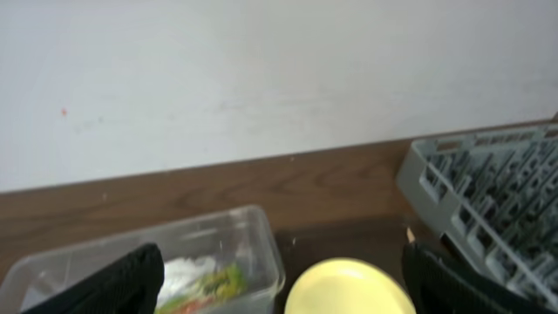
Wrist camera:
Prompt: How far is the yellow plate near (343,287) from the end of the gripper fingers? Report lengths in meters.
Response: 0.387 m from the fingertips.

